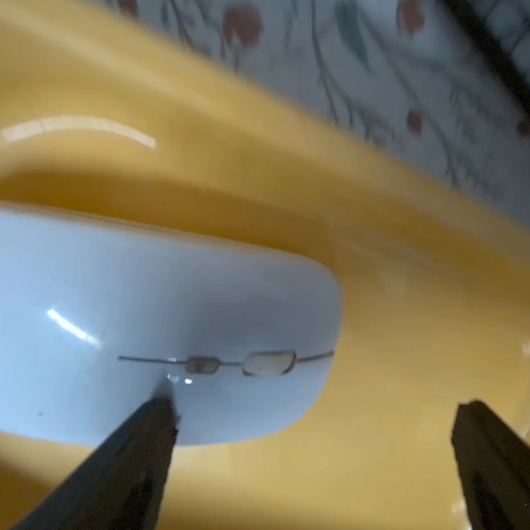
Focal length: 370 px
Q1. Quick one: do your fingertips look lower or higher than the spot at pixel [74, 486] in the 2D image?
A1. higher

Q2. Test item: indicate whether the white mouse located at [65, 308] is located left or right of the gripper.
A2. left

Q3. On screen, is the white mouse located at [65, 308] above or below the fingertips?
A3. above

